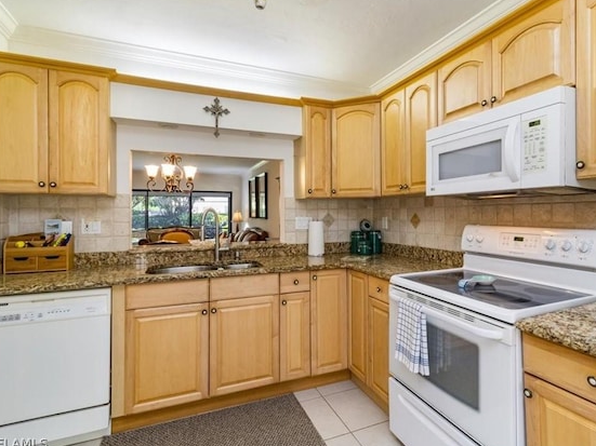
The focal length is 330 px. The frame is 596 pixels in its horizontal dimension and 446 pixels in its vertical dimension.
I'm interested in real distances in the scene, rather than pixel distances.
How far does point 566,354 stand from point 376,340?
120 cm

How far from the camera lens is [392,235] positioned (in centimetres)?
287

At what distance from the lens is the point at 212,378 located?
2129 millimetres

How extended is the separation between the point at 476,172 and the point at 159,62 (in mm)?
2344

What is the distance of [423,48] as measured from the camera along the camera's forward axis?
242cm

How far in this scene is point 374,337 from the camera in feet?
6.92

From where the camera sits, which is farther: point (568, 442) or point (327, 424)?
point (327, 424)

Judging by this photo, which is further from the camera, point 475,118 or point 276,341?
point 276,341

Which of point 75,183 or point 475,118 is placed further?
point 75,183

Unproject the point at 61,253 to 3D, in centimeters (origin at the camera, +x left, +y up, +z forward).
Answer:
(149, -19, 219)

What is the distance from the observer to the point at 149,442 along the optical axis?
1.90 meters

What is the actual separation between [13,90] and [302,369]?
8.21ft

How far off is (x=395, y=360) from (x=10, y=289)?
6.62ft

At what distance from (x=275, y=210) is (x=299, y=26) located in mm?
3289

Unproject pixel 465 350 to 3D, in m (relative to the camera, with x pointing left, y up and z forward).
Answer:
(-0.69, -0.53, 1.33)

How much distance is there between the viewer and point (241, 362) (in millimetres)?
2197

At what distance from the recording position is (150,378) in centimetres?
202

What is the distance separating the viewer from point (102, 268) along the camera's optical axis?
234cm

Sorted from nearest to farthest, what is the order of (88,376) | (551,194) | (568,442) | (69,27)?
(568,442) → (551,194) → (88,376) → (69,27)

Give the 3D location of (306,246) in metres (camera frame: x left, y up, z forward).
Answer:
(-0.08, -0.21, 2.93)

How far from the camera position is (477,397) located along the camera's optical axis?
49.8 inches

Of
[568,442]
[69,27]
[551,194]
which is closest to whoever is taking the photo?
[568,442]

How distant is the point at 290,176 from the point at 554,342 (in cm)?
225
